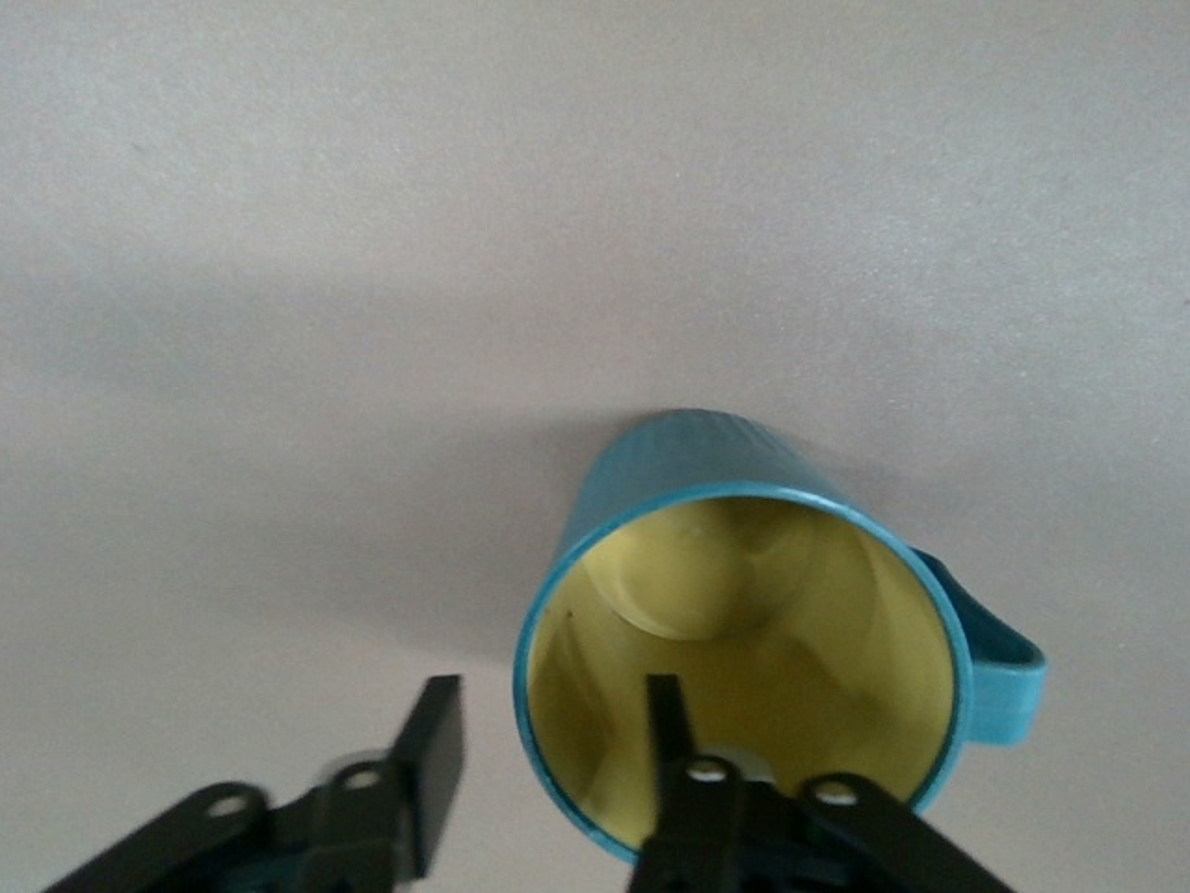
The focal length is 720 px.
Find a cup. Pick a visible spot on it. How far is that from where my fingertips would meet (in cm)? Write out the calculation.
Where the fingertips would meet: pixel (552, 711), depth: about 16.4 cm
Cup: pixel (828, 650), depth: about 18.4 cm
Forward = object depth - fingertip depth = 18.4 - 16.4 = 2.0 cm
Right of the fingertips: about 7.0 cm
Down from the fingertips: about -0.8 cm
Straight-line distance = sqrt(forward^2 + right^2 + down^2) = sqrt(2.0^2 + 7.0^2 + (-0.8)^2) = 7.3 cm
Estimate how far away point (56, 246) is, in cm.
21.1
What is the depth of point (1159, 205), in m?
0.197
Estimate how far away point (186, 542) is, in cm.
23.2
